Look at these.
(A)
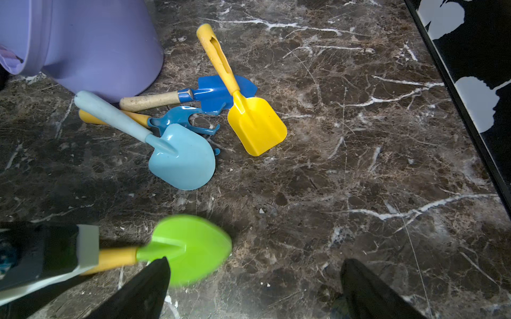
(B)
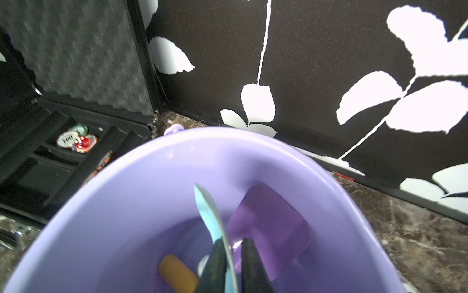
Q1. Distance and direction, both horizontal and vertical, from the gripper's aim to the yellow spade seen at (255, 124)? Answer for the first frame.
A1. right 0.0 cm; up 1.7 cm

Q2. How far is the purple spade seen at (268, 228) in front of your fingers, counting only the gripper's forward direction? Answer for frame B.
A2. 5.0 cm

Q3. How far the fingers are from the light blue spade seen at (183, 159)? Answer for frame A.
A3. 19.5 cm

